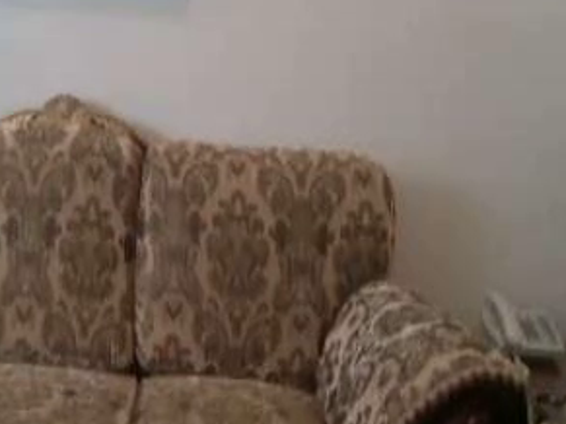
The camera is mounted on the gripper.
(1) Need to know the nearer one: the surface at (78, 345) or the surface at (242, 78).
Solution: the surface at (78, 345)
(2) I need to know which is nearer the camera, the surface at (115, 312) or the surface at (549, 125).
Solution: the surface at (115, 312)
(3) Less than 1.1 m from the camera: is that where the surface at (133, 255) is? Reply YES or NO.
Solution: NO
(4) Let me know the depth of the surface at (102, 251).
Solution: 1.83 m
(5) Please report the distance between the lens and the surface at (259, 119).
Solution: 2.19 m
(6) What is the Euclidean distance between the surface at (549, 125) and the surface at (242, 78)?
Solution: 1.05 m
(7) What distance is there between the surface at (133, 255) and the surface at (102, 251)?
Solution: 0.09 m
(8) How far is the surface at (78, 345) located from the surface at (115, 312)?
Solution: 0.13 m
